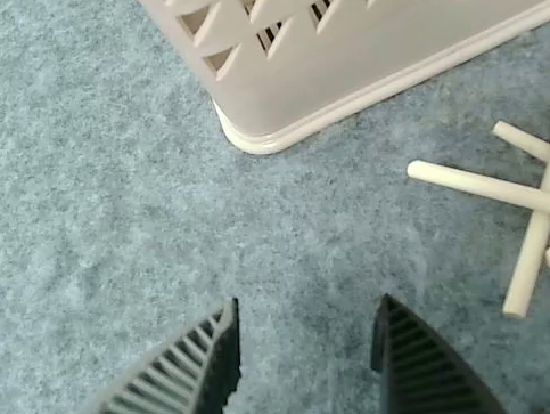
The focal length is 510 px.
**Question:** Looking at this photo, what's the depth of the point at <55, 266>?
**Answer:** 190mm

**Question:** Find the depth of the point at <5, 294>.
**Answer:** 193mm

**Question:** What's the z-distance of the point at <377, 264> from the camera?
**Answer:** 154mm

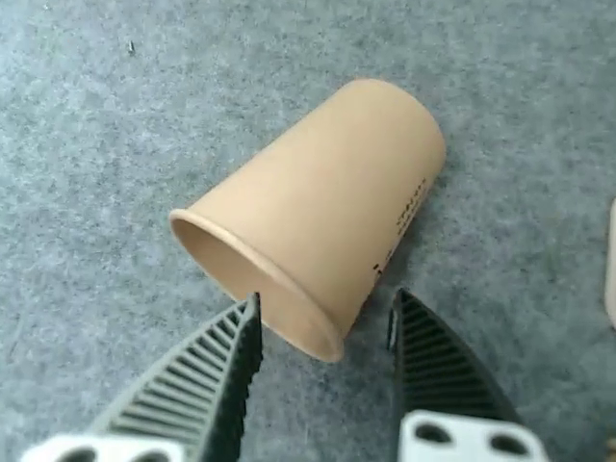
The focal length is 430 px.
**Question:** Looking at this photo, what's the depth of the point at <6, 72>?
**Answer:** 241mm

**Question:** Find the depth of the point at <462, 324>.
**Answer:** 167mm

**Question:** What's the z-distance of the point at <367, 330> from the camera?
**Answer:** 170mm

